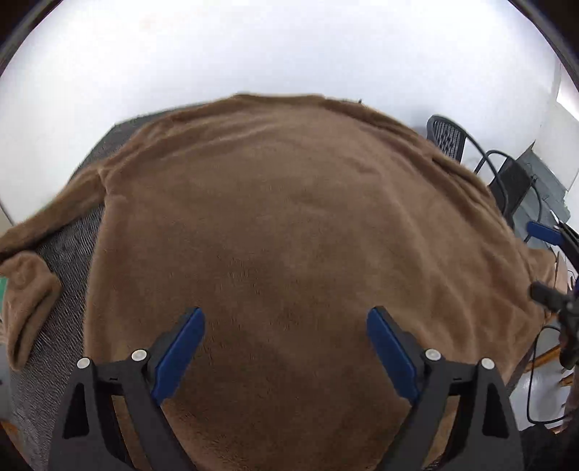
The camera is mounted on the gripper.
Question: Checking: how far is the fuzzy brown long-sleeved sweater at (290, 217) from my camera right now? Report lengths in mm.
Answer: 187 mm.

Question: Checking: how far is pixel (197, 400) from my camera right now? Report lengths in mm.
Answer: It's 93 mm away.

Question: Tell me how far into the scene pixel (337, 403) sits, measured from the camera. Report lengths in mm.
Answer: About 99 mm from the camera.

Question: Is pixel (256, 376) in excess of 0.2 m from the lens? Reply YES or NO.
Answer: NO.

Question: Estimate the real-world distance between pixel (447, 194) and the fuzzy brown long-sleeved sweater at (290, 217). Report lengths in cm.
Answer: About 24.3 cm.

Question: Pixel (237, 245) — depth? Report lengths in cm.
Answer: I'd say 16.3 cm.

